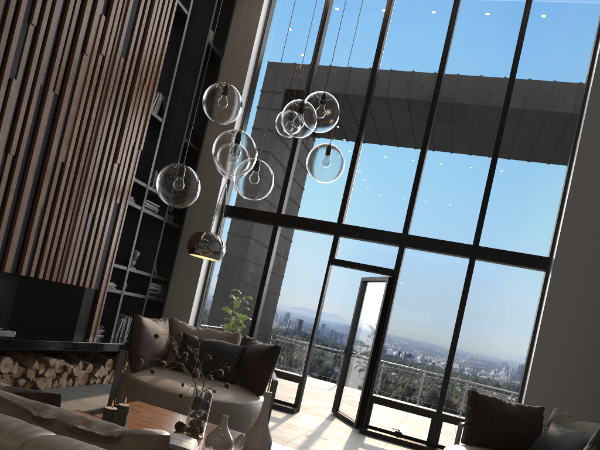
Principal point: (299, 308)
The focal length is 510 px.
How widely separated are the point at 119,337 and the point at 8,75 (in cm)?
324

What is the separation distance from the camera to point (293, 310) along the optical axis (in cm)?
685

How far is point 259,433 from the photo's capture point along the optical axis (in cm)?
263

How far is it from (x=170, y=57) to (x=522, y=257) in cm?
486

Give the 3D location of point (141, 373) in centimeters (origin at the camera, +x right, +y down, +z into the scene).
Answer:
(-139, 57, 451)

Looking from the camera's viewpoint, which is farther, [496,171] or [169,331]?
[496,171]

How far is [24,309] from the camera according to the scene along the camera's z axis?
5116 mm

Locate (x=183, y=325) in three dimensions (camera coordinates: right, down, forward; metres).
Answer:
(-1.22, 0.18, 5.36)

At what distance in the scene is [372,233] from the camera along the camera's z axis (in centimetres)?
653

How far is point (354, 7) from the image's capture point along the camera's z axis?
22.9 feet

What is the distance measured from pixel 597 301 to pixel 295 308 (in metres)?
3.53

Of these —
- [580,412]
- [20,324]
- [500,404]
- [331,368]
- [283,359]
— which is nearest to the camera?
[500,404]

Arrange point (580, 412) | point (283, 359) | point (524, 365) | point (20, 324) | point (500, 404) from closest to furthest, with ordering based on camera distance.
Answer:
point (500, 404)
point (20, 324)
point (580, 412)
point (524, 365)
point (283, 359)

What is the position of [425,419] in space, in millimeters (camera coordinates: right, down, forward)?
(1525, 1344, 6223)

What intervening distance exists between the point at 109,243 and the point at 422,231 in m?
3.73

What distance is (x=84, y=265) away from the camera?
206 inches

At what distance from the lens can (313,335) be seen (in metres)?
6.63

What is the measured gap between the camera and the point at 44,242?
4.71 meters

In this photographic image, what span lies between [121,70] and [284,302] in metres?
3.30

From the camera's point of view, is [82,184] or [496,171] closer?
[82,184]

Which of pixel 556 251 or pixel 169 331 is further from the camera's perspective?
pixel 556 251

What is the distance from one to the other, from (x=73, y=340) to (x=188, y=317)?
1984 millimetres

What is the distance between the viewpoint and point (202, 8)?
6791 millimetres
